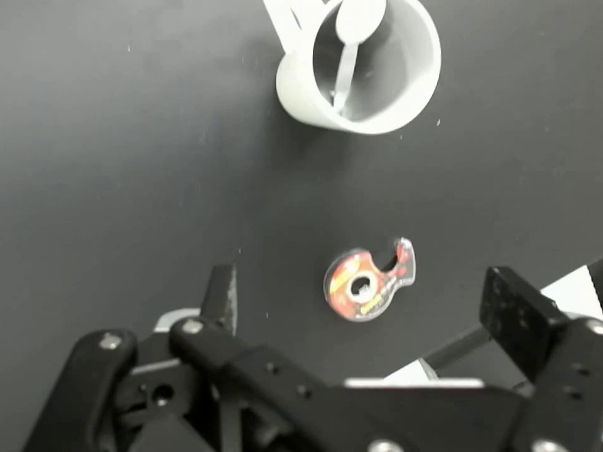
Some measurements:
Operator: Does the spot at pixel (72,257) or the spot at pixel (137,407) sit farther from the camera?
Robot: I think the spot at pixel (72,257).
Operator: Guess how far the spot at pixel (242,400) is from the lens. In centimetres, please.
Robot: Maybe 9.0 centimeters.
Operator: How far is the white spoon at (347,71) from me, looking through this camera? In centimetres, please.
Robot: Roughly 35.5 centimeters.
Operator: So which is further, the spot at pixel (70,348) or the spot at pixel (323,422)?
Robot: The more distant is the spot at pixel (70,348).
Operator: Less than 97 centimeters between the lens and the spot at pixel (111,293)?
Robot: yes
Operator: Camera distance of the spot at pixel (145,319)? In centimetres, please.
Robot: About 40.5 centimeters.
